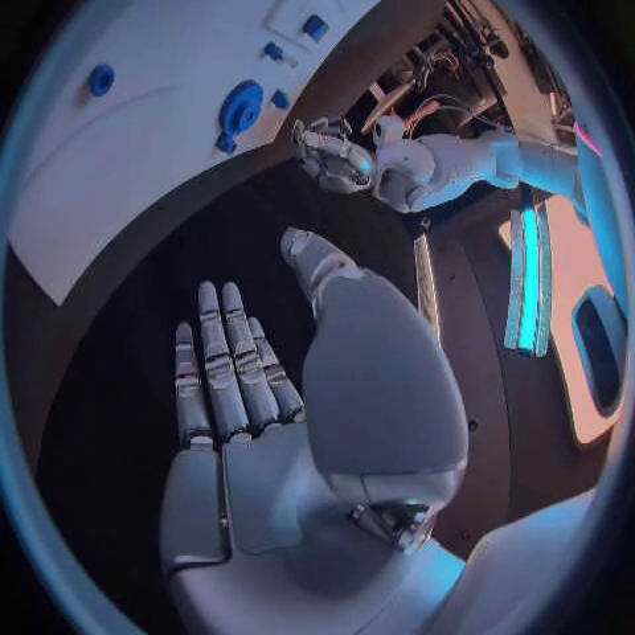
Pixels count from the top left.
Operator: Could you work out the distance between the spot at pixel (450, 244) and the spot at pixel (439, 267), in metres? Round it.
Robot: 0.4 m
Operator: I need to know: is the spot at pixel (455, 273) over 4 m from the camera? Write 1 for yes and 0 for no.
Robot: 0
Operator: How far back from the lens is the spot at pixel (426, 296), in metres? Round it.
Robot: 2.0 m
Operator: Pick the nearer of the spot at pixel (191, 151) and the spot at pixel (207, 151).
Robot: the spot at pixel (191, 151)
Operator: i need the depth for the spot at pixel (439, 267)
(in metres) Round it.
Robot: 2.1 m
